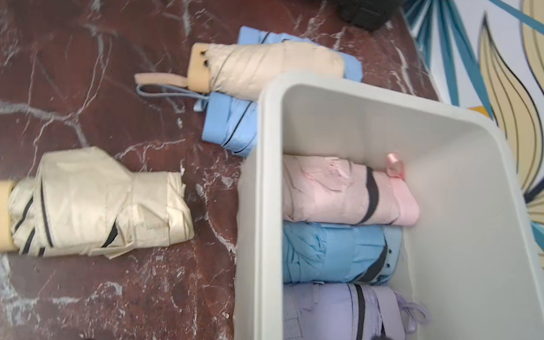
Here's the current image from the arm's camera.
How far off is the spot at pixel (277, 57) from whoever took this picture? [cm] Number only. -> 32.0
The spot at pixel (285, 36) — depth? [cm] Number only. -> 37.6
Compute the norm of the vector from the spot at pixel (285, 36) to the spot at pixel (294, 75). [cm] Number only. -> 18.7
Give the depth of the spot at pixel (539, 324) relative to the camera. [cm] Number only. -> 23.1
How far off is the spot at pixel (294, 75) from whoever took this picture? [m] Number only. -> 0.212
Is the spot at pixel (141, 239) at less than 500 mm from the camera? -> yes
